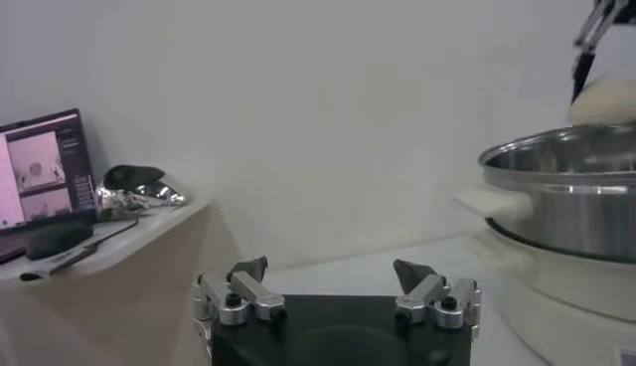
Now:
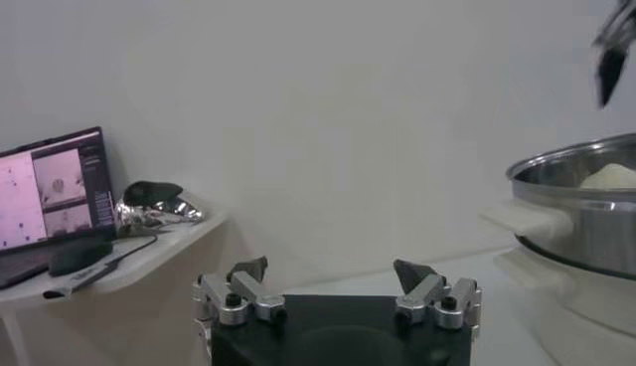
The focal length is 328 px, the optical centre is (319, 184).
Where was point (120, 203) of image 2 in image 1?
[100, 187]
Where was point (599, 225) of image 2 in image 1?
[556, 207]
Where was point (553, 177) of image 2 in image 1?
[522, 163]
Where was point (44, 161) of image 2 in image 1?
[19, 144]
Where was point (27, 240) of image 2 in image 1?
[4, 224]
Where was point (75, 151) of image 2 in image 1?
[51, 134]
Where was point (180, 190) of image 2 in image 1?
[162, 174]
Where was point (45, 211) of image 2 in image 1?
[22, 195]
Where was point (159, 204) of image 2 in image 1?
[140, 188]
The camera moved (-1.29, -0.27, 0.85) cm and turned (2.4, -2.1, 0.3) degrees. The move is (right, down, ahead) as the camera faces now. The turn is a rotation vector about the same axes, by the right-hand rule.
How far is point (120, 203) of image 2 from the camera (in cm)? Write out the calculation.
Match in image 1: (100, 187)
Lens distortion: small
Corrected for the turn = (100, 187) rotated by (-2.4, 2.1, -0.3) degrees = (117, 202)
Parallax in x = 117 − 120 = -3 px, too small to triangulate
Estimated depth ≈ 68.2 cm
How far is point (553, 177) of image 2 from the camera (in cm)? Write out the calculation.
Match in image 1: (522, 163)
Lens distortion: small
Corrected for the turn = (522, 163) rotated by (-2.4, 2.1, -0.3) degrees = (539, 175)
Parallax in x = 539 − 553 = -14 px
Pixels from centre = 539 − 319 = 220 px
Depth = (focal length × move right − pixels from centre × move ahead) ÷ parallax = (328 × (-1.29) − 220 × 0.85) ÷ (-14) = (-423.12 − 187) ÷ (-14) = -610.12 ÷ (-14) = 43.6 cm
